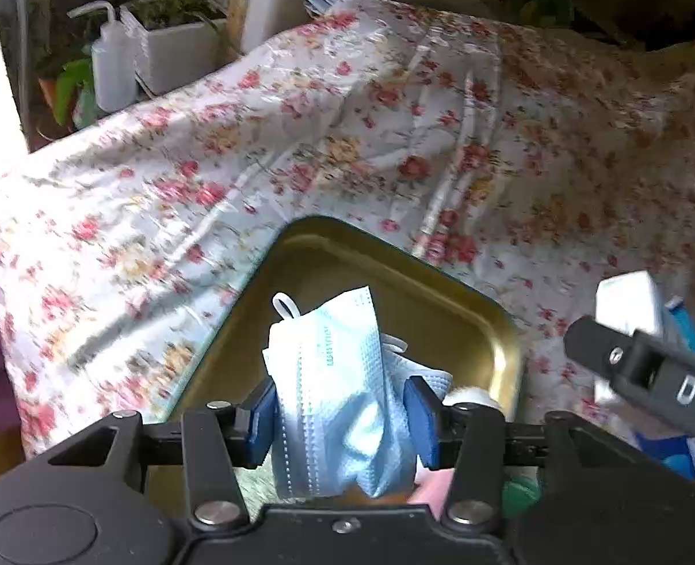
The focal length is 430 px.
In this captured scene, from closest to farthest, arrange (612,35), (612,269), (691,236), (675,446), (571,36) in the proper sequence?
(675,446) < (612,269) < (691,236) < (571,36) < (612,35)

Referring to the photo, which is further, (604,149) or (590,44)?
(590,44)

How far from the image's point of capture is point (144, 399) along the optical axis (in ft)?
0.79

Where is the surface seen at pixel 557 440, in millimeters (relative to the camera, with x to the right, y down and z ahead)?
(46, 34, 81)

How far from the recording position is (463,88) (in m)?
0.35

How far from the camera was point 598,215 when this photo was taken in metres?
0.42

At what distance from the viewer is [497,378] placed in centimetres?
31.0

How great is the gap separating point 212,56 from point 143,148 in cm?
26.1

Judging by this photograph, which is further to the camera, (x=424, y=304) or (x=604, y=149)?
(x=604, y=149)

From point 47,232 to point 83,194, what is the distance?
44 mm

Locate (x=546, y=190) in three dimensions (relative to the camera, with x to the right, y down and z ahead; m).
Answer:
(0.188, -0.087, 0.368)

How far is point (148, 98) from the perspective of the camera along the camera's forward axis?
534 mm

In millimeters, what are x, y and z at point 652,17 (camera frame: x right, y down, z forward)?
(864, -752, 807)

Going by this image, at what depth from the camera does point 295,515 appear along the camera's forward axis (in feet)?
0.20

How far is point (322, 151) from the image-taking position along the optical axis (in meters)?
0.34

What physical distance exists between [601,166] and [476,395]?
1.111 feet

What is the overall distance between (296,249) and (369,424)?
0.21 m

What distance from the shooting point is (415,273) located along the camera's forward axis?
0.32 m

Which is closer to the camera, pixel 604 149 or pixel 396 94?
pixel 396 94

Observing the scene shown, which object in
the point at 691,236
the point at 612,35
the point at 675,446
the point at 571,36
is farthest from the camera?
the point at 612,35

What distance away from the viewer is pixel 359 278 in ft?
1.07

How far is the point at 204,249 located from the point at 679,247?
566 millimetres

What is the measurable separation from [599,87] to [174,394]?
638 millimetres
